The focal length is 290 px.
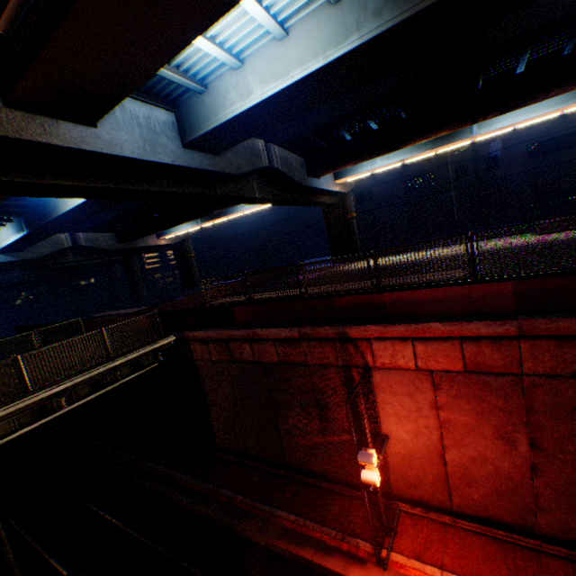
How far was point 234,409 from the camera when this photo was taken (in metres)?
12.9

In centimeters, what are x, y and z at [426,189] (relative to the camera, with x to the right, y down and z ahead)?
(1712, -1221, 3569)

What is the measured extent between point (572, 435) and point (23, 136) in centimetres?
1543

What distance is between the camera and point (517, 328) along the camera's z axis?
676cm

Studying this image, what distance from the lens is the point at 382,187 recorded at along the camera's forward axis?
1503 inches

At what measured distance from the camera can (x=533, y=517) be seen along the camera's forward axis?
769cm

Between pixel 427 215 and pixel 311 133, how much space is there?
24346 millimetres

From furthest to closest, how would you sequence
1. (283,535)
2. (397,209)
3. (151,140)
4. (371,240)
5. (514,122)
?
(371,240) > (397,209) > (514,122) > (151,140) > (283,535)

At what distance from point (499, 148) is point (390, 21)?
33023 mm

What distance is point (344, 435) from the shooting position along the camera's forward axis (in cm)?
1017

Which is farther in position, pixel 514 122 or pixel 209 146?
pixel 514 122

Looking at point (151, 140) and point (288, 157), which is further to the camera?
point (288, 157)

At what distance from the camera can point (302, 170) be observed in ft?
67.3

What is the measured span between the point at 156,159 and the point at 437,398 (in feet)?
40.2

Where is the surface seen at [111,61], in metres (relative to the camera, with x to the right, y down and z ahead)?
(-3.98, -5.10, 6.48)

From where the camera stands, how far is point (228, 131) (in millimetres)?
11234

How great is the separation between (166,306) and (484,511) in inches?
703

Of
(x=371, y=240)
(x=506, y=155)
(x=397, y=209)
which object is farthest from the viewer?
(x=371, y=240)

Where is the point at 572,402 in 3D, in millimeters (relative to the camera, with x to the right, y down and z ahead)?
(6641, 2675, 6715)

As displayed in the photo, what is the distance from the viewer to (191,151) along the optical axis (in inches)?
472

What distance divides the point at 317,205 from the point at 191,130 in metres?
17.8

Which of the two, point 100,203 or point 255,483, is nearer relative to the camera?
point 255,483

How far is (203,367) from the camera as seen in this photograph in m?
13.3
